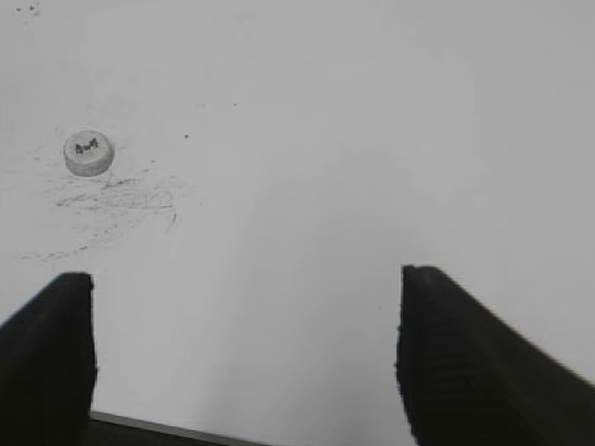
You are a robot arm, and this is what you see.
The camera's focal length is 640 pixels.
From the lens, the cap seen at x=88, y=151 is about 0.41 m away.
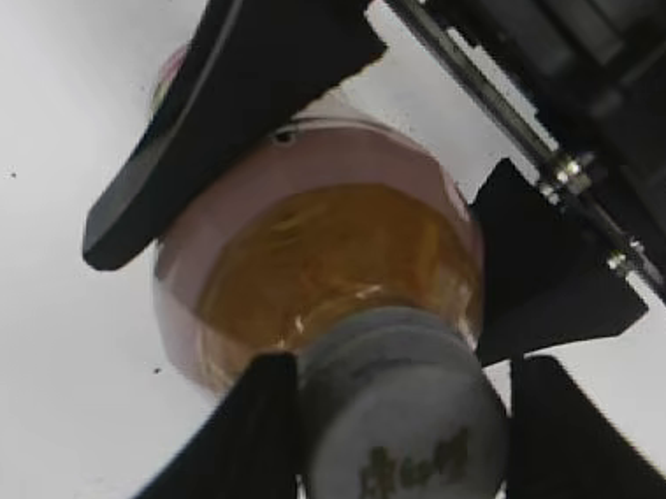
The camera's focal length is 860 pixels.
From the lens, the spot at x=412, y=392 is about 0.11 m away.
